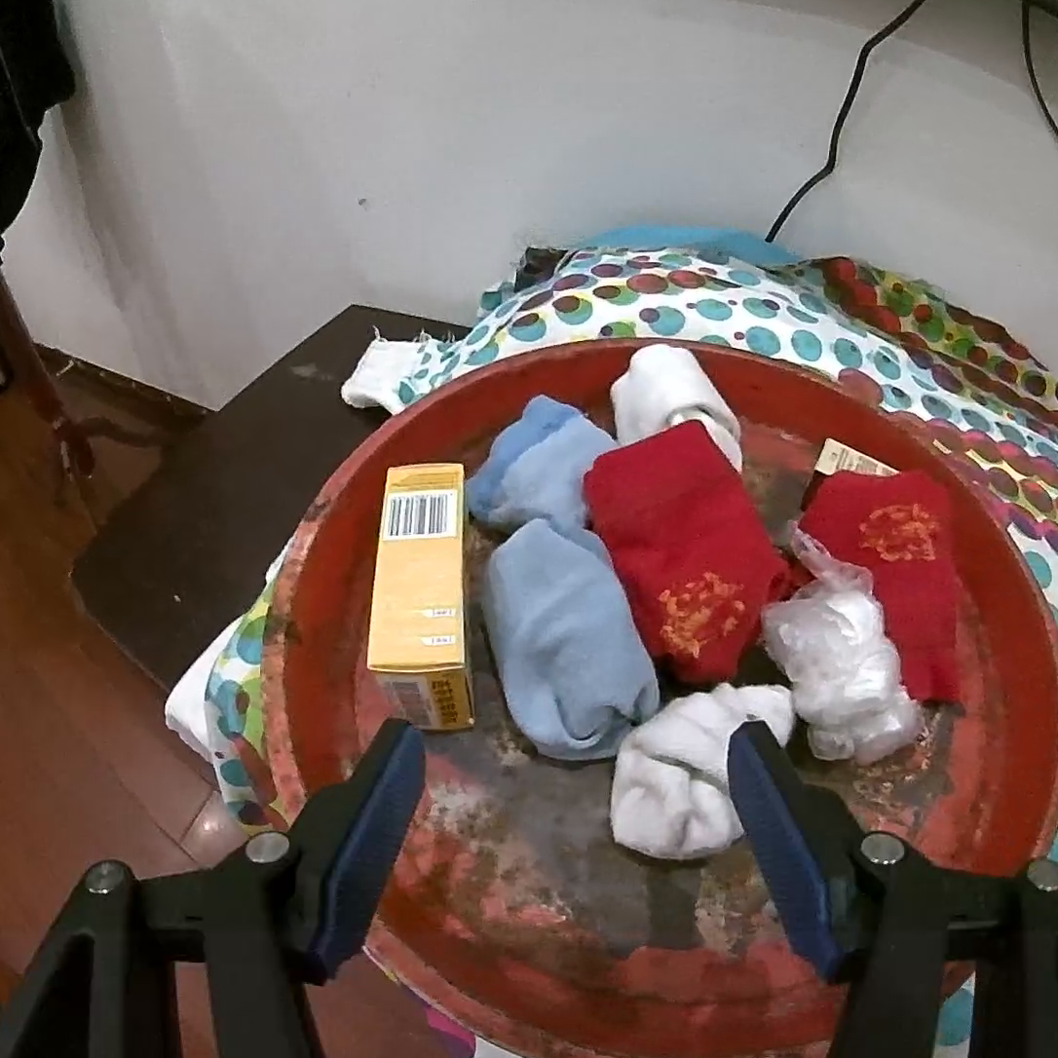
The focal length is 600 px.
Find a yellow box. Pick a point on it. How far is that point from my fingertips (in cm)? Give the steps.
Where the fingertips would meet: at (573, 721), depth ≈ 13.1 cm
Yellow box: at (419, 666), depth ≈ 17.3 cm
Ahead = object depth - fingertip depth = 17.3 - 13.1 = 4.2 cm
Right of the fingertips ≈ -4.6 cm
Down from the fingertips ≈ -0.5 cm
Distance = √(ahead² + right² + down²) = √(4.2² + (-4.6)² + (-0.5)²) = 6.2 cm
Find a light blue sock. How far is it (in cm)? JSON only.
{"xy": [576, 670], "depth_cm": 18.2}
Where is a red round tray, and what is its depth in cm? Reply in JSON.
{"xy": [597, 961], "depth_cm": 16.4}
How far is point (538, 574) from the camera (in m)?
0.19
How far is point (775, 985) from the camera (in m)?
0.16
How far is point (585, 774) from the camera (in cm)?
20.4
